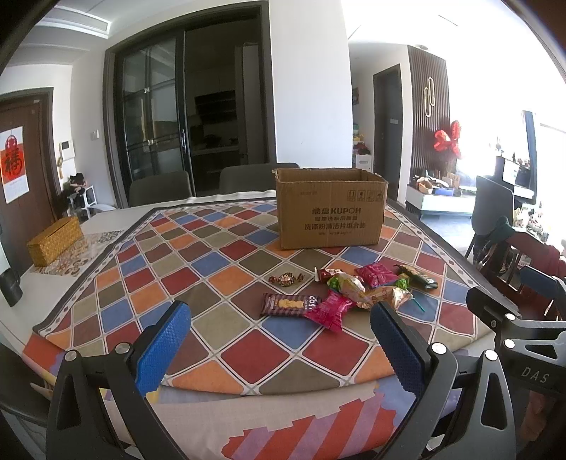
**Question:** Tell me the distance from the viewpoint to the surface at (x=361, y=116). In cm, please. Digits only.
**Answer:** 347.2

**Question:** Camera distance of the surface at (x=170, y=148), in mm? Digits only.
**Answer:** 1582

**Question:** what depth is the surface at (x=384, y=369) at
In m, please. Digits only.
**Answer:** 0.206

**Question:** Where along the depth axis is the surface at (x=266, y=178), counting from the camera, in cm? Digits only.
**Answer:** 93.4

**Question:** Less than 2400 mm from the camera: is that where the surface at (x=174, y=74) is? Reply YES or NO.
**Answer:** YES

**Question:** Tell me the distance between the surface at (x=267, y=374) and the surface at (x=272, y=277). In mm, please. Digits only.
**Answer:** 181

